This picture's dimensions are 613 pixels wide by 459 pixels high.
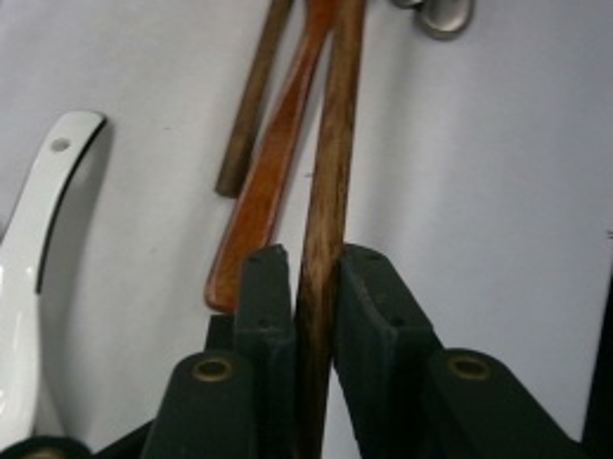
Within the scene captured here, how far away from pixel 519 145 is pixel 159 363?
141mm

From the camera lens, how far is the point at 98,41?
0.19 m

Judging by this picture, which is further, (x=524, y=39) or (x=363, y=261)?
(x=524, y=39)

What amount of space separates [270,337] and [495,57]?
0.16 meters

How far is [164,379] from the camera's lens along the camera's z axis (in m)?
0.15

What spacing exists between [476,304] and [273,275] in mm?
95

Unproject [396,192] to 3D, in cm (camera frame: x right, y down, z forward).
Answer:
(3.0, -1.2, 17.6)

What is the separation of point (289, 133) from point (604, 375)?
138 millimetres

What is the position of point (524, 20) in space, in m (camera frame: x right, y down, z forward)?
(0.079, -0.077, 0.198)

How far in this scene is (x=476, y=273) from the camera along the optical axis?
17.0cm

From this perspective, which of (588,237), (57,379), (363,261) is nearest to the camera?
(363,261)

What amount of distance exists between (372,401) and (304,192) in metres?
0.10

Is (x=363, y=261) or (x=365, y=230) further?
(x=365, y=230)

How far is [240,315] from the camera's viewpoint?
80mm

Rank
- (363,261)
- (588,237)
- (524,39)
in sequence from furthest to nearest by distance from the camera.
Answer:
(524,39) → (588,237) → (363,261)

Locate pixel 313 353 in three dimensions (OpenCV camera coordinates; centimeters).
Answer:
(0.1, 2.2, 9.2)

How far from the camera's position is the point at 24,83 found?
0.18 meters

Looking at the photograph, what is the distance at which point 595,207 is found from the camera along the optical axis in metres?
0.18

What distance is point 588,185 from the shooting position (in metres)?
0.18

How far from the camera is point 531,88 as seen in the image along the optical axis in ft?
0.62

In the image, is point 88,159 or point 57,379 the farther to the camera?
point 88,159

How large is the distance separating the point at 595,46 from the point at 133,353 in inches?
7.64

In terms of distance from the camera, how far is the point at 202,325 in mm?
161
